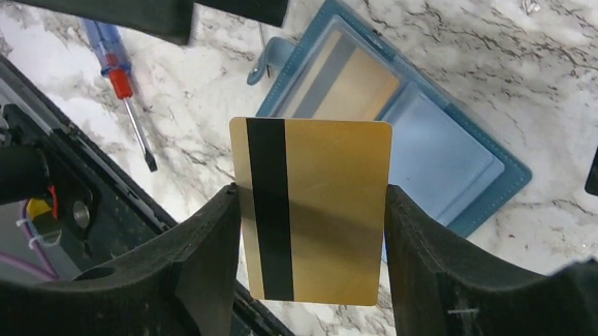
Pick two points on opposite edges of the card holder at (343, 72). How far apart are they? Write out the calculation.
Actual size ≈ 17.8 cm
Opposite edges: (276, 38), (485, 219)
Size in pixels = √((485 − 276)² + (219 − 38)²) = 276 px
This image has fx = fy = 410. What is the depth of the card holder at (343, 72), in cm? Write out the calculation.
Depth = focal length × actual size ÷ size in pixels = 410 × 17.8 ÷ 276 = 26.4 cm
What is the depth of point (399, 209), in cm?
12.2
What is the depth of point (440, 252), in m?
0.086
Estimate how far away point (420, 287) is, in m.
0.093
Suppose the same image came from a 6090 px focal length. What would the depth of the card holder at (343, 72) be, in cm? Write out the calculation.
Depth = focal length × actual size ÷ size in pixels = 6090 × 17.8 ÷ 276 = 392.8 cm
